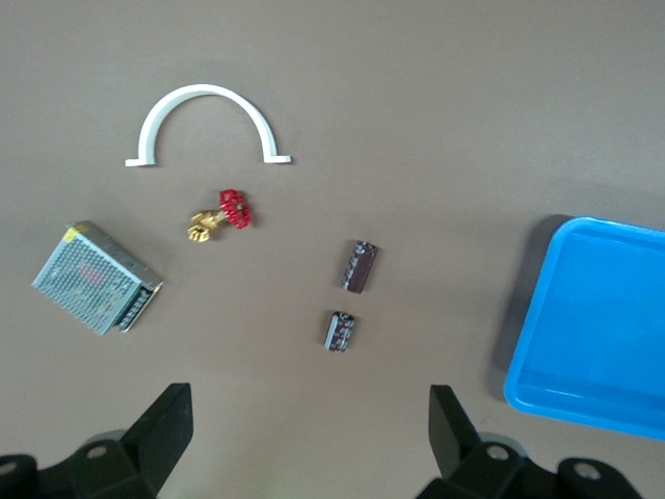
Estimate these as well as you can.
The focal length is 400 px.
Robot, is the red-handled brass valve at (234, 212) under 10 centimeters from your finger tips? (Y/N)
N
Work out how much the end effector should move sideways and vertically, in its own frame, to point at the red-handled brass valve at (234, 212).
11.0 centimeters left, 8.3 centimeters up
